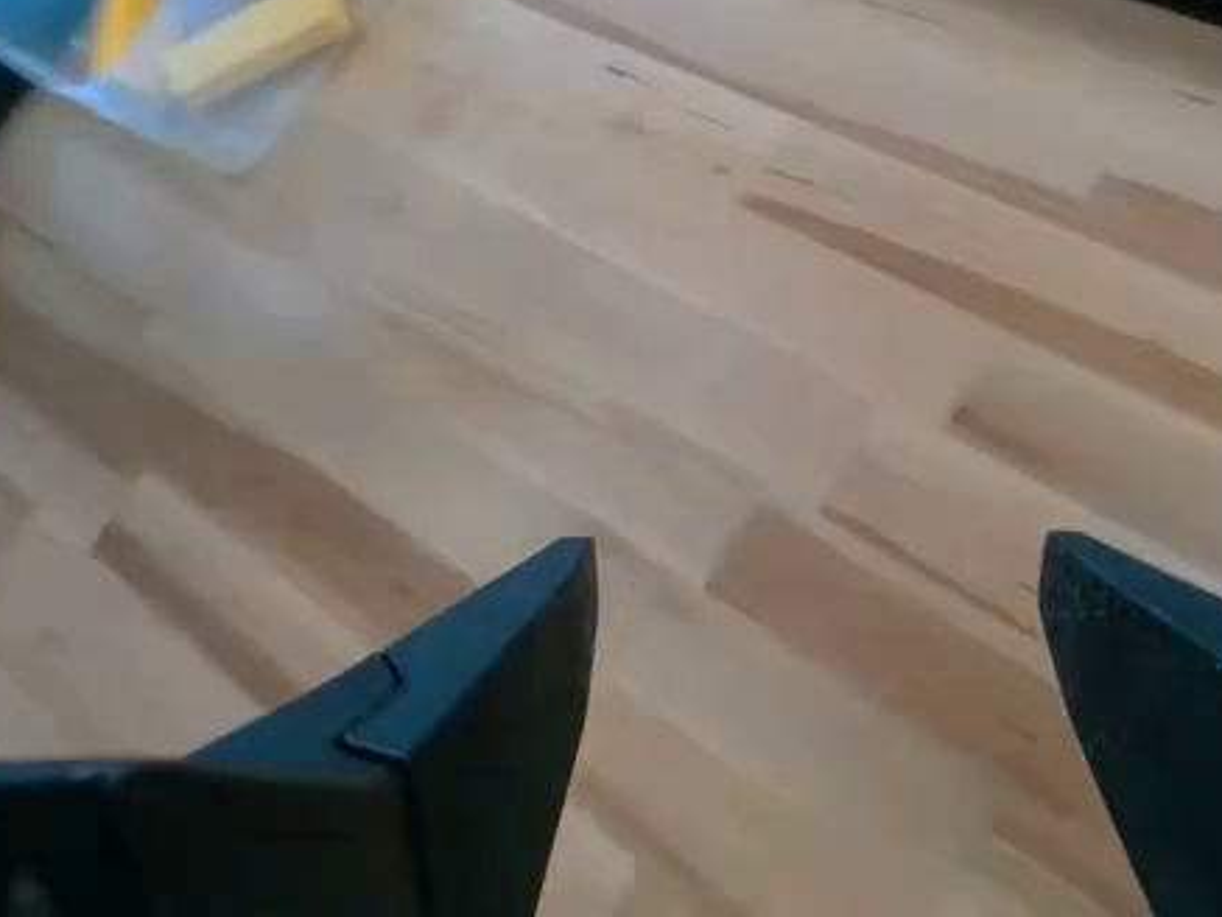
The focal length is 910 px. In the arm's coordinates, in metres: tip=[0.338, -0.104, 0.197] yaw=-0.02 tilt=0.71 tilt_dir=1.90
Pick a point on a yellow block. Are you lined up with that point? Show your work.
Yellow block: at (292, 23)
Spot straight below the gripper: (952, 651)
Error right in the picture: about -0.289 m
Error up in the picture: about 0.292 m
Picture right, in the arm's axes = (cos(yaw), sin(yaw)) = (cos(-0.02), sin(-0.02)) = (1.000, -0.020)
Picture up, in the arm's axes = (-sin(yaw), cos(yaw)) = (0.020, 1.000)
Move = error right * picture right + error up * picture up = -0.289 * (1.000, -0.020) + 0.292 * (0.020, 1.000) = (-0.283, 0.298) m
New position = tip + move = (0.338, -0.104) + (-0.283, 0.298) = (0.055, 0.194) m
Distance to move = sqrt((-0.283)^2 + 0.298^2) = 0.411 m
Lined up (within 0.02 m)? 0.411 >= 0.02, so no
